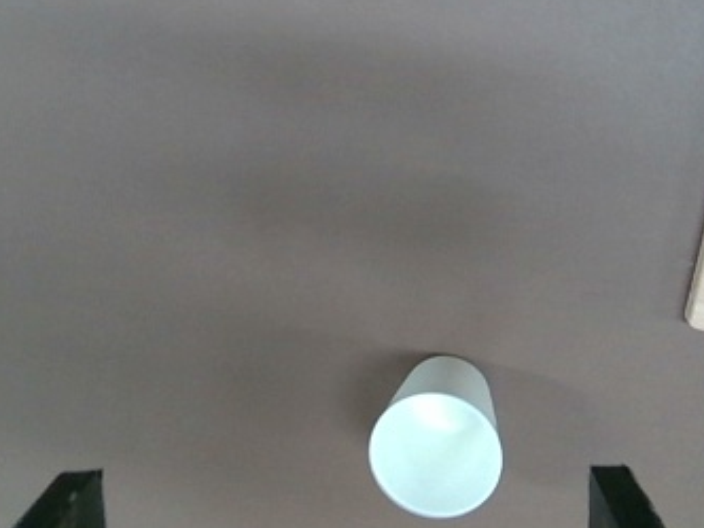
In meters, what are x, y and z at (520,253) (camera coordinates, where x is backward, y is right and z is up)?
(-0.517, 0.107, 0.007)

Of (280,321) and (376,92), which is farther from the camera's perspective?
(280,321)

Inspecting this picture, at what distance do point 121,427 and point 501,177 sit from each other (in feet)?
1.070

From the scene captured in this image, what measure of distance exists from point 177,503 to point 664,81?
1.462 feet

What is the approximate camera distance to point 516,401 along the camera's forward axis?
0.547 meters

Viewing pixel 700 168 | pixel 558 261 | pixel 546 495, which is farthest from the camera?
pixel 546 495

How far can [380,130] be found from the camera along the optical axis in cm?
51.3

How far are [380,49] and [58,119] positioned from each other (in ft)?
0.735

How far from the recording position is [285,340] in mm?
567

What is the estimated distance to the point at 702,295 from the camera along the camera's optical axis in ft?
1.604

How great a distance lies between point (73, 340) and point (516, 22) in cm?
37.6

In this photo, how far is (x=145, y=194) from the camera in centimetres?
55.7

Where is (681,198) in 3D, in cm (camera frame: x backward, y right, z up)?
(-48.7, 20.1, 4.0)

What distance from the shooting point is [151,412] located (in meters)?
0.604

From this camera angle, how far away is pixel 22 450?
0.635 metres

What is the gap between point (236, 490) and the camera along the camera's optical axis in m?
0.608

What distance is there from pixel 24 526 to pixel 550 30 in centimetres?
42.0

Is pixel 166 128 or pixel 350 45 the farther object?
pixel 166 128

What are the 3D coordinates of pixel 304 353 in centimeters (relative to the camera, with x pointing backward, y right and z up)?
(-56.7, -3.1, -5.9)

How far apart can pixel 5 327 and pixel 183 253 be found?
0.151m

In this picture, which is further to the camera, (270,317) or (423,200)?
(270,317)

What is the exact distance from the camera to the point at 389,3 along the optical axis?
489mm

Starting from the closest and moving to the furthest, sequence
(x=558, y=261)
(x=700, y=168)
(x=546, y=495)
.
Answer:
1. (x=700, y=168)
2. (x=558, y=261)
3. (x=546, y=495)
